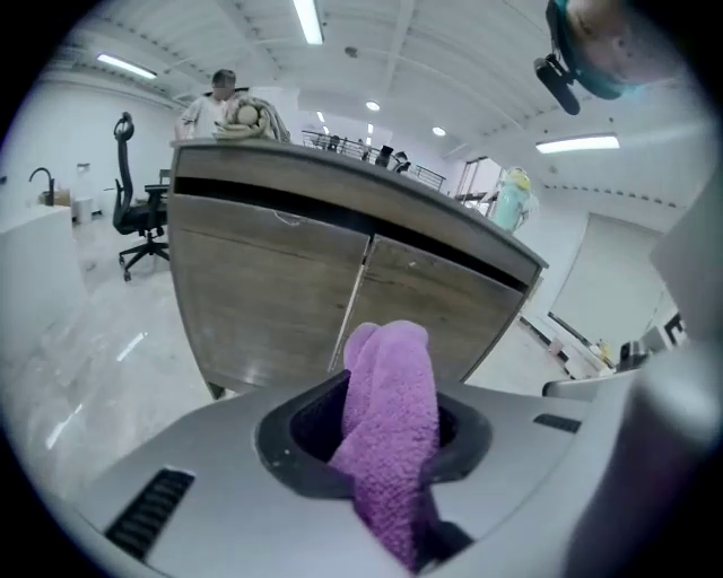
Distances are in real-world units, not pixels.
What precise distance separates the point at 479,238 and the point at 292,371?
481 millimetres

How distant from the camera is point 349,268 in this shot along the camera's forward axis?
269mm

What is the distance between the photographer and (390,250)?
26.2 centimetres

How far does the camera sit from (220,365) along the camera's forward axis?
354mm

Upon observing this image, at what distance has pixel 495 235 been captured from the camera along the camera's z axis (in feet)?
0.820

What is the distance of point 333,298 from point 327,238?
10.2 cm

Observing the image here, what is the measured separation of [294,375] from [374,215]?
1.295 feet

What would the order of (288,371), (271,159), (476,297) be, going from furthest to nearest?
(288,371), (476,297), (271,159)

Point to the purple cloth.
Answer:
(389, 405)

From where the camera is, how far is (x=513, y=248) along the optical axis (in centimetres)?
26.1

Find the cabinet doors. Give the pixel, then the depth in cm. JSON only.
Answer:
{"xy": [281, 298], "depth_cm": 28.4}

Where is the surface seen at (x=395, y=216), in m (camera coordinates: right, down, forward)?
(0.046, -0.103, 0.234)

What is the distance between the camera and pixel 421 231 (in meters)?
0.245

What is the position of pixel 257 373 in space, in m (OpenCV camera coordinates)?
(-0.273, 0.220, 0.367)

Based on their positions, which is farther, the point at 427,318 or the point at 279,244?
the point at 427,318

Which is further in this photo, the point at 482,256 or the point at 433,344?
the point at 433,344

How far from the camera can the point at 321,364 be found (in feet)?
1.178

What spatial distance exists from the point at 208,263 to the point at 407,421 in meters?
0.364

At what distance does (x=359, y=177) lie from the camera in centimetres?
20.9
